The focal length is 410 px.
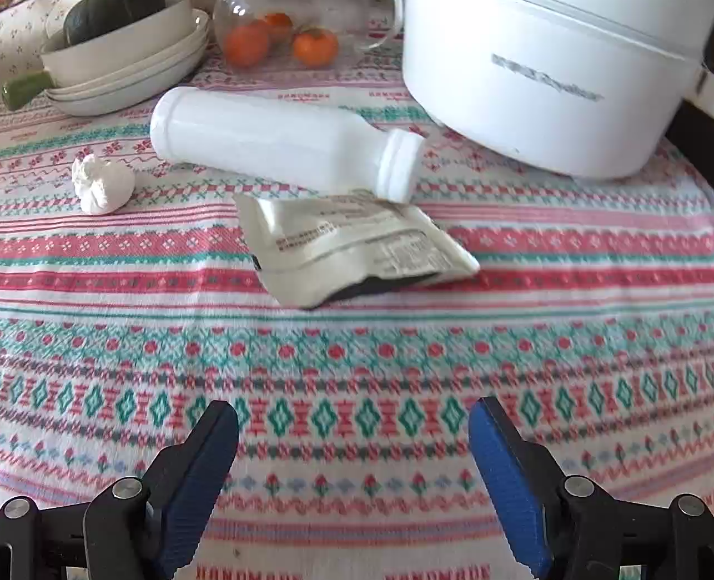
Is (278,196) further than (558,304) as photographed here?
Yes

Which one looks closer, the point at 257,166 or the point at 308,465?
the point at 308,465

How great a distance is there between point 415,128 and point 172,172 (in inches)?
6.74

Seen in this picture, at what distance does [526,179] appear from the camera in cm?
25.2

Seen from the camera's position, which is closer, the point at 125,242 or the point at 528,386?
the point at 528,386

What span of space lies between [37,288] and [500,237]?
272 millimetres

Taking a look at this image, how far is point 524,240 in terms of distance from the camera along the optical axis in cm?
22.2

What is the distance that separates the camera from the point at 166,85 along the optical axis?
301 mm

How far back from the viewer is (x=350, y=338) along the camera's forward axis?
18.6 cm

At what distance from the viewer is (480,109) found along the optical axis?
230mm

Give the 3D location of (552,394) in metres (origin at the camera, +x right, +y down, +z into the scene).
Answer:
(0.089, 0.048, 0.171)

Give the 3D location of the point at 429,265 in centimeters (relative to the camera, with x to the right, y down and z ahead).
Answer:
(3.4, -1.1, 19.1)

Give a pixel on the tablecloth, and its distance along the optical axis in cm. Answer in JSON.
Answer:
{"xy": [356, 363], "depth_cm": 17.9}

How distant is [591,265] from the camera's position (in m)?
0.213

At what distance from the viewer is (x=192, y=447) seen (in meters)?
0.076

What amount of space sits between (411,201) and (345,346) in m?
0.100

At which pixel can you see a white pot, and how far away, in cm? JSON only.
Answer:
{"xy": [551, 58], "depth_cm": 17.9}

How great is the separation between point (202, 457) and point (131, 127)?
0.306 m

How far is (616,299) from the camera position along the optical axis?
0.200m
